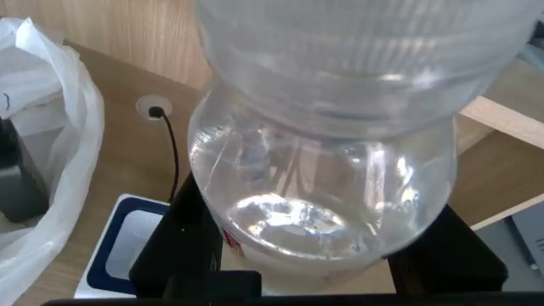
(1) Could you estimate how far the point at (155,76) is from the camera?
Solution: 45.5 centimetres
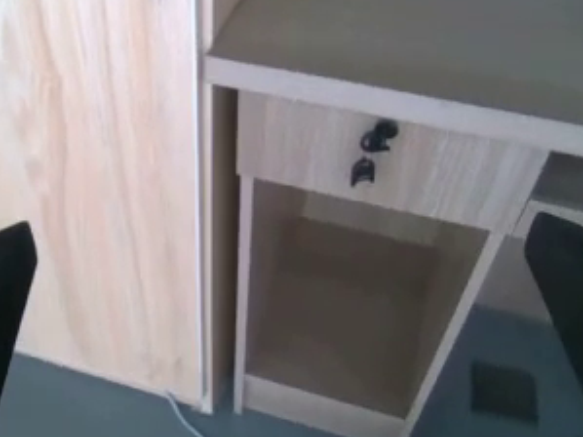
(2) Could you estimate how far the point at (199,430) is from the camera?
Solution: 104.6 centimetres
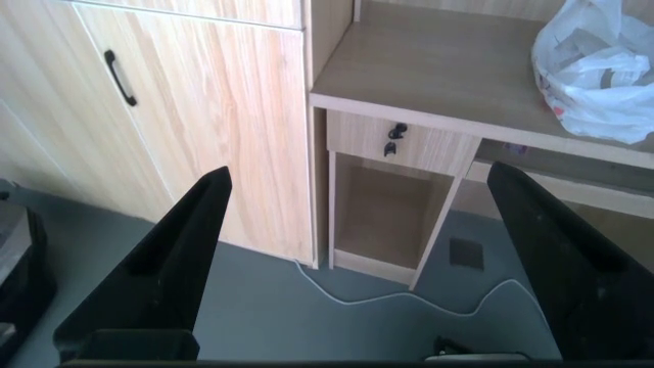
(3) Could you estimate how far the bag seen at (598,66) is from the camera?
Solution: 49.4 centimetres
